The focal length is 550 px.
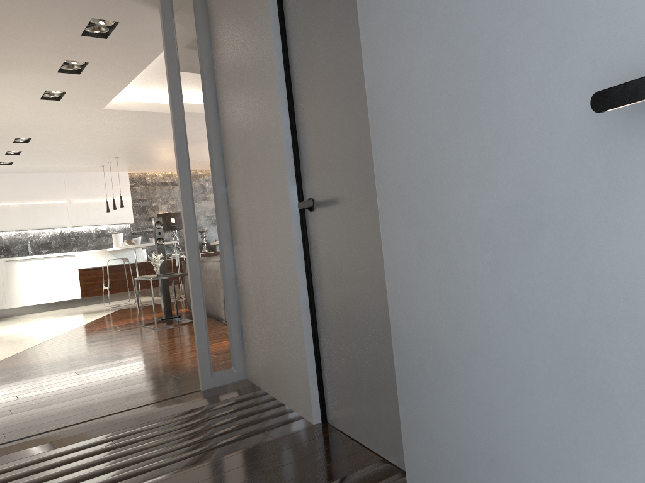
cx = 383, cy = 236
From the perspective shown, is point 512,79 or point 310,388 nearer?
point 512,79

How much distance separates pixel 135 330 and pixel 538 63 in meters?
6.17

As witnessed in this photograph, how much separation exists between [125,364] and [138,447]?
2.09 meters

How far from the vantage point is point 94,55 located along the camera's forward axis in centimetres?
455

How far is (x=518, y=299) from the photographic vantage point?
97cm

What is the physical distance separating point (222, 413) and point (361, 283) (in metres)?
1.24

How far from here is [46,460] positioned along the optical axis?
92.5 inches

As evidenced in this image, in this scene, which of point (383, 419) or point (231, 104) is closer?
point (383, 419)

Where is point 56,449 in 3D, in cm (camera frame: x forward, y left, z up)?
(247, 146, -95)

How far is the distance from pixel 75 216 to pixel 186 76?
27.8 ft

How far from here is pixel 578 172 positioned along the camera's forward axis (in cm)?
83

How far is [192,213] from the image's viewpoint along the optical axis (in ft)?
10.7

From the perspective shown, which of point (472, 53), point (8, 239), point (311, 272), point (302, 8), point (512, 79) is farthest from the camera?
point (8, 239)

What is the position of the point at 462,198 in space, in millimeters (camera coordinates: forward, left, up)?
(1084, -154, 74)

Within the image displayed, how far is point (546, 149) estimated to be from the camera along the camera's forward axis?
0.88 metres

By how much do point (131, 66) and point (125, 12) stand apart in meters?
1.19

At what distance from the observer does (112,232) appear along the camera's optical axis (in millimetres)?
11089

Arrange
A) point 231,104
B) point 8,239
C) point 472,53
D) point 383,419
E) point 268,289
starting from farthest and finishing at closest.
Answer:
point 8,239 → point 231,104 → point 268,289 → point 383,419 → point 472,53

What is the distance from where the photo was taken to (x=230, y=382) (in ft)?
11.0

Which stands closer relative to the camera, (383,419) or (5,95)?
(383,419)

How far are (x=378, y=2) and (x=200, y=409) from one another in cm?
233

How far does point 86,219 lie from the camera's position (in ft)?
34.5

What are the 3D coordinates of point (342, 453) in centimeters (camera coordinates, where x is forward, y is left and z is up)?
(209, 16, -82)
